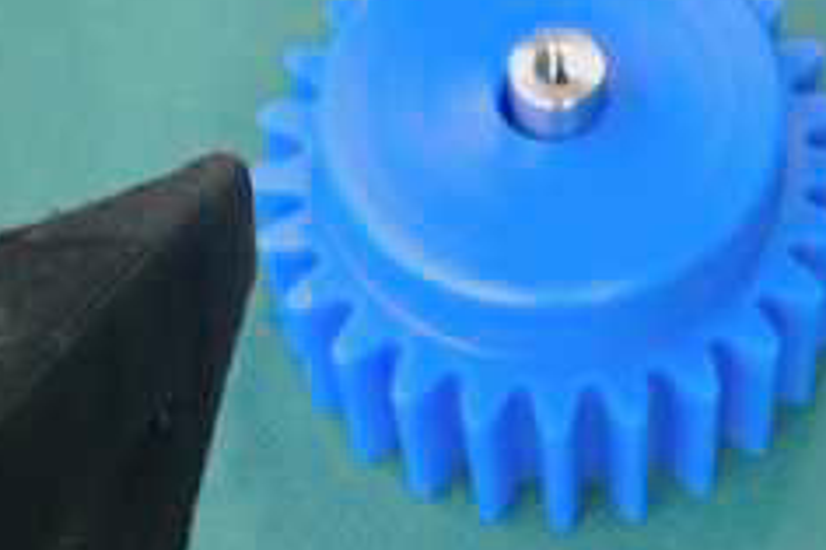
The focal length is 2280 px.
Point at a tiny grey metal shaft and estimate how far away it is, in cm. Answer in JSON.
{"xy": [554, 82], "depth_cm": 28.1}
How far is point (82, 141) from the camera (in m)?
0.333
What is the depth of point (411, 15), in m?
0.290
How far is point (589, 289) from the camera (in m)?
0.268
